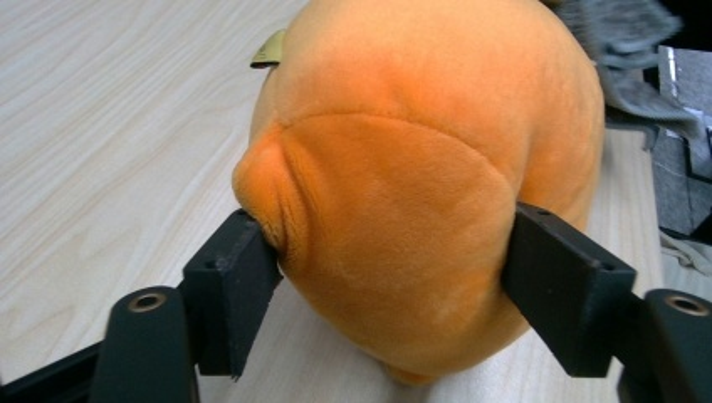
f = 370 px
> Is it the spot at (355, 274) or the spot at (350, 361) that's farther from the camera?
spot at (350, 361)
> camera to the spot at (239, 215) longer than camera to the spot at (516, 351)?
nope
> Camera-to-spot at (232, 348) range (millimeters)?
69
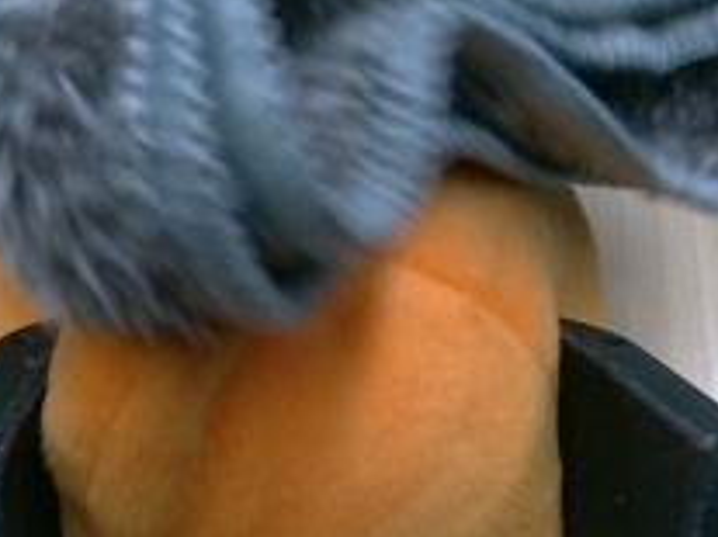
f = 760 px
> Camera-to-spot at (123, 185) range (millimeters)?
61
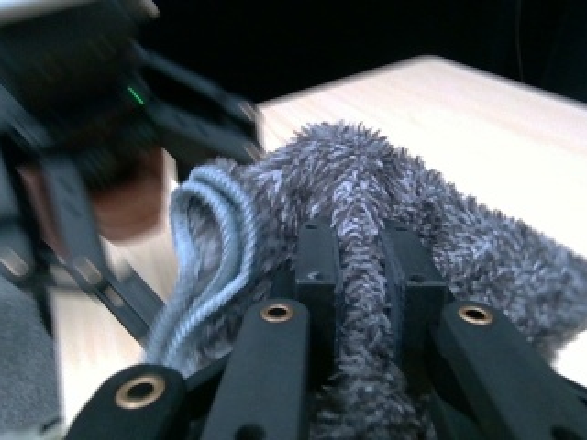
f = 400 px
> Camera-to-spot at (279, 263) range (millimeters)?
92
